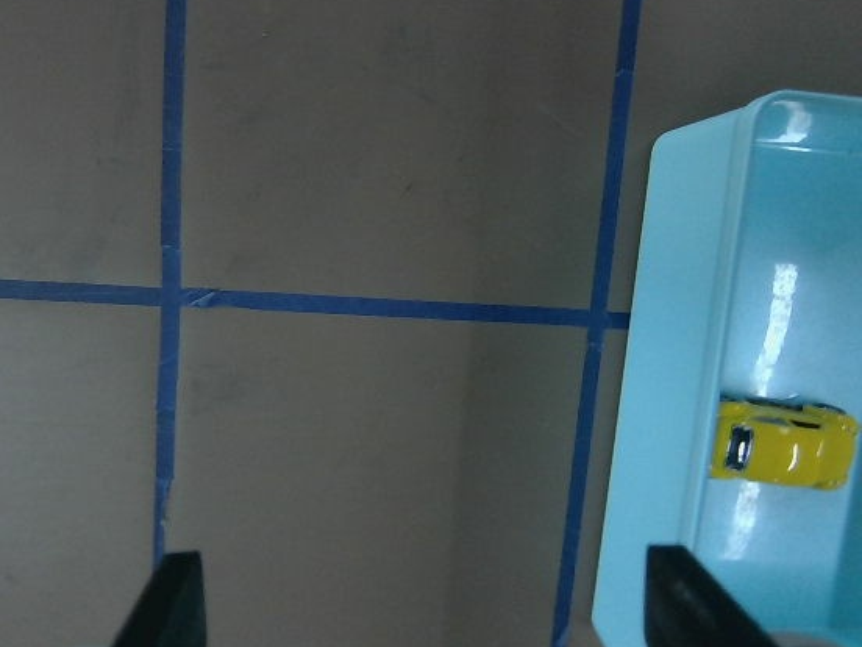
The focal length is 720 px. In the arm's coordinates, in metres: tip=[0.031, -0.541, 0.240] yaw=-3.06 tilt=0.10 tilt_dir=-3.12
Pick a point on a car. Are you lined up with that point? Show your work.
Car: pixel (770, 441)
Where the gripper would land: (343, 363)
Error right in the picture: about 0.230 m
Error up in the picture: about -0.045 m
Picture right, in the arm's axes = (cos(yaw), sin(yaw)) = (cos(-3.06), sin(-3.06)) = (-0.997, -0.082)
Picture up, in the arm's axes = (-sin(yaw), cos(yaw)) = (0.082, -0.997)
Move = error right * picture right + error up * picture up = 0.230 * (-0.997, -0.082) + (-0.045) * (0.082, -0.997) = (-0.233, 0.026) m
New position = tip + move = (0.031, -0.541) + (-0.233, 0.026) = (-0.202, -0.515) m
Distance to move = sqrt((-0.233)^2 + 0.026^2) = 0.234 m
Lined up (within 0.02 m)? 0.234 >= 0.02, so no
